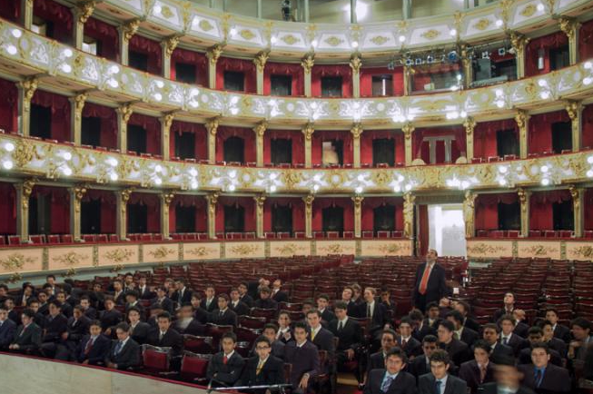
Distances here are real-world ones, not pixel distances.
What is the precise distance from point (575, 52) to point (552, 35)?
222 cm

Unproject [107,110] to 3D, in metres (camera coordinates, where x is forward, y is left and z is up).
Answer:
(21.17, 8.12, 3.73)

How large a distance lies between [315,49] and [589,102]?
1286 cm

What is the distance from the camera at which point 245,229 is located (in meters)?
26.9

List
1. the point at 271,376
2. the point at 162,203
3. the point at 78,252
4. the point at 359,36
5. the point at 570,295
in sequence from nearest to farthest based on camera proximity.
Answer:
the point at 271,376 < the point at 570,295 < the point at 78,252 < the point at 162,203 < the point at 359,36

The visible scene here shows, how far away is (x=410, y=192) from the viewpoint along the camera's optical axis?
26.0m

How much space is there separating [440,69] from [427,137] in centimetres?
361

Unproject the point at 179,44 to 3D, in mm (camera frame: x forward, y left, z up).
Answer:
(24266, 5713, 7442)

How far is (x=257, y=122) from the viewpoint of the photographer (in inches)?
1019

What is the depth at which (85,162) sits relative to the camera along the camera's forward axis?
60.1 ft

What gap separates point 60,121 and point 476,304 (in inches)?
669

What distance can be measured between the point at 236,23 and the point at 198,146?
6.42 meters

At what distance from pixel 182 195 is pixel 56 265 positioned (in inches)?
330

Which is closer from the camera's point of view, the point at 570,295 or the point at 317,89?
the point at 570,295

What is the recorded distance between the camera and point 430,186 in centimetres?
2535

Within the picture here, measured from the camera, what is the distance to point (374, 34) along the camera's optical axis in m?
26.7

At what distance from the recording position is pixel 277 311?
10142mm

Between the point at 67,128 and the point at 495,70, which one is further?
the point at 495,70

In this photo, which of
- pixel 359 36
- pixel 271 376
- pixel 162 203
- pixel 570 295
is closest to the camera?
pixel 271 376

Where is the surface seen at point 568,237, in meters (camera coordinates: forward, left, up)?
(21.71, -11.47, -1.72)

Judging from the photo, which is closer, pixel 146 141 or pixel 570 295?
pixel 570 295

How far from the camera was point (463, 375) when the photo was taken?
6.02 metres

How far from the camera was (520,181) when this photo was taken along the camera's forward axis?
76.0 ft
